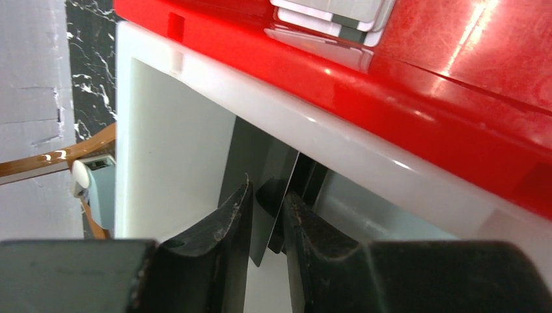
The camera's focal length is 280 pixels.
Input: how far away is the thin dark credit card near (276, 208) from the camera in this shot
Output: approximately 14.5 cm
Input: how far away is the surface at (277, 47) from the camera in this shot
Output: approximately 6.4 cm
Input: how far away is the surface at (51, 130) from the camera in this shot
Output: approximately 35.1 cm
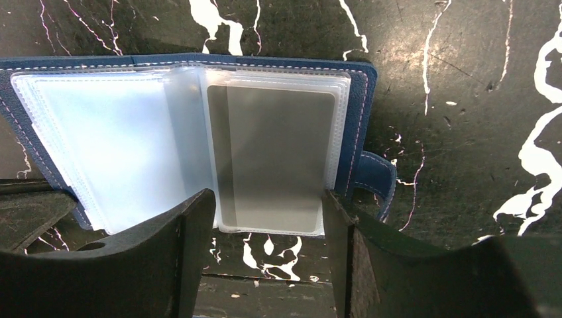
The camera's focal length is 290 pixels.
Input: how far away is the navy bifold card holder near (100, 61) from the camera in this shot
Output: approximately 11.4 cm
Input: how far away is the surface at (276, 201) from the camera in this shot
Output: approximately 15.3 cm
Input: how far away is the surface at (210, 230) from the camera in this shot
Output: approximately 14.3 cm
